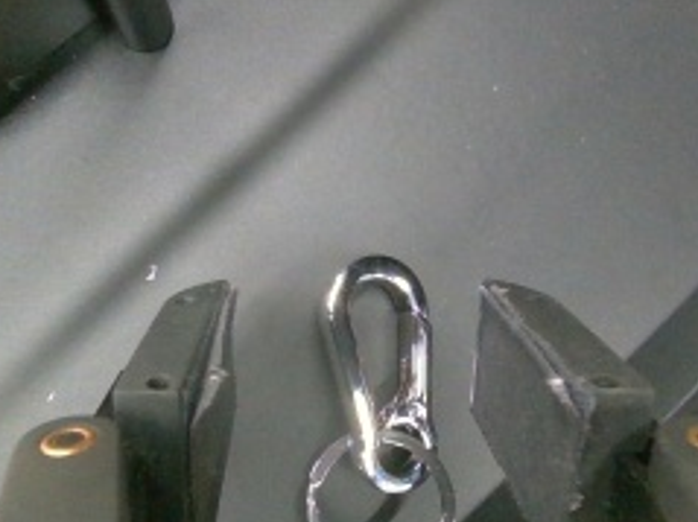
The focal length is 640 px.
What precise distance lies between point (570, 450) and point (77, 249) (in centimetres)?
10.2

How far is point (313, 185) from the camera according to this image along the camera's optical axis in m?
0.14

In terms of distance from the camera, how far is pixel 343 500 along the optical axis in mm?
133

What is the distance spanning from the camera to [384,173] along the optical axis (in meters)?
0.14

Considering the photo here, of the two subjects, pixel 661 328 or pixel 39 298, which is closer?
pixel 39 298

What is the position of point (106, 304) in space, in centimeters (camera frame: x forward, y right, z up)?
(12.9, -5.1, -0.9)

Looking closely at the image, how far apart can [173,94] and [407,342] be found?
2.89 inches

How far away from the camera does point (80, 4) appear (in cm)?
12.8

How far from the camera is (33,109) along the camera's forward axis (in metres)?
0.13

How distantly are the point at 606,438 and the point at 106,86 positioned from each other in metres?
0.12

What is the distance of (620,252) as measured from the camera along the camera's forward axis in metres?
0.15

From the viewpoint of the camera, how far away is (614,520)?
0.07 metres

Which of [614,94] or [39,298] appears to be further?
[614,94]

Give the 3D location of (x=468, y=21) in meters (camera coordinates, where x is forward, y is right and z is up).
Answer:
(0.147, 0.026, 0.054)

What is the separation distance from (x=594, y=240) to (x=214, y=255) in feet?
0.28

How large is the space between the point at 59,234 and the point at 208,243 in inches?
1.23

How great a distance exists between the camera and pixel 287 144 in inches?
5.44

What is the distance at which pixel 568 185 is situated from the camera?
0.483ft

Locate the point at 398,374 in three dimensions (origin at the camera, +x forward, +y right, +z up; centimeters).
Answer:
(13.7, 1.0, -2.5)

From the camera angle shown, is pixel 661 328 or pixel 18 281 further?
pixel 661 328
